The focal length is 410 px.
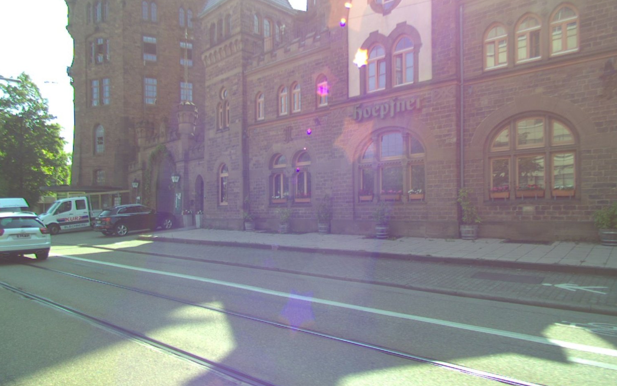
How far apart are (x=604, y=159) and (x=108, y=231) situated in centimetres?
2112

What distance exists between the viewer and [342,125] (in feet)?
54.8

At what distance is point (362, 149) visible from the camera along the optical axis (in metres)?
16.4

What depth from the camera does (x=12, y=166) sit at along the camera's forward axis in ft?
172

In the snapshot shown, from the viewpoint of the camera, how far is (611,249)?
10698 mm

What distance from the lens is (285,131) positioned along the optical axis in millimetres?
19110

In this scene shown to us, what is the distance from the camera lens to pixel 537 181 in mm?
13267

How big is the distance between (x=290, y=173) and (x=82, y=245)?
9922 mm

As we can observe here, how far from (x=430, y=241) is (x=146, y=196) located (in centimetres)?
2207

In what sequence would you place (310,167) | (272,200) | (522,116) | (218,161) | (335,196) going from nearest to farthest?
(522,116)
(335,196)
(310,167)
(272,200)
(218,161)

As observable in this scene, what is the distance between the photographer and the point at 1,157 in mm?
54532

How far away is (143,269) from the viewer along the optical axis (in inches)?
407

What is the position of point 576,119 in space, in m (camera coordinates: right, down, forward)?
(7.68, -2.04, 12.40)

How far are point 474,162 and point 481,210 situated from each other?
5.09 feet

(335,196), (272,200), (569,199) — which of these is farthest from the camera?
(272,200)

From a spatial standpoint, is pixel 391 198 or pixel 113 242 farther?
pixel 113 242

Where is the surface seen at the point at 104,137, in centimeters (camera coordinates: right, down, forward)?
(-1691, -444, 3299)

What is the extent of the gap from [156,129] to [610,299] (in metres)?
32.9

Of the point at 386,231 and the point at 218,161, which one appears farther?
the point at 218,161

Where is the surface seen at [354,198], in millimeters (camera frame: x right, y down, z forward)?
(1819, 237, 16448)

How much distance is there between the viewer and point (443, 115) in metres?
14.3

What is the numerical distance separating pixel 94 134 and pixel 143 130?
7.34 meters

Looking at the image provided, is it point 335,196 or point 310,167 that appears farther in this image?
point 310,167
